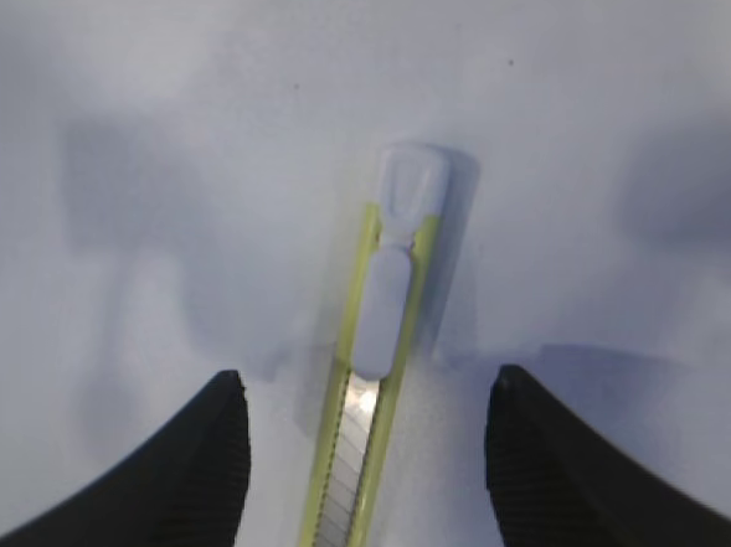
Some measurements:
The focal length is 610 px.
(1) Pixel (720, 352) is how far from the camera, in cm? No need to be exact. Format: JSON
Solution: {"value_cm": 13}
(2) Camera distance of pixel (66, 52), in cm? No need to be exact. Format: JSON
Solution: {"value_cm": 13}
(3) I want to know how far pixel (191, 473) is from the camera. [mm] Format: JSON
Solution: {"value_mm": 87}
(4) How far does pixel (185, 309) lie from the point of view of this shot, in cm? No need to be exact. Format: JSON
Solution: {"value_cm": 14}
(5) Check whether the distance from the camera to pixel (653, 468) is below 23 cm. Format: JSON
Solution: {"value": true}
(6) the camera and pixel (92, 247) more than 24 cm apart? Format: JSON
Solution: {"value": false}
